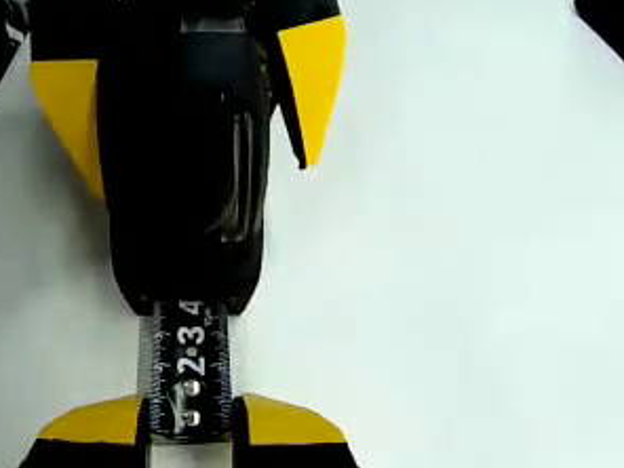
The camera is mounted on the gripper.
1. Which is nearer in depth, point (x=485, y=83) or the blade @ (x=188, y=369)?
blade @ (x=188, y=369)
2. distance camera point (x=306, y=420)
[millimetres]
99
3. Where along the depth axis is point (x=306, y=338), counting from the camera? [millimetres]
151
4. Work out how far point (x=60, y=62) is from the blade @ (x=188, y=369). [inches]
3.9
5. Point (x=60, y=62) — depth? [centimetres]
10.5
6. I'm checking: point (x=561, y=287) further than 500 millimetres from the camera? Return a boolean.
false
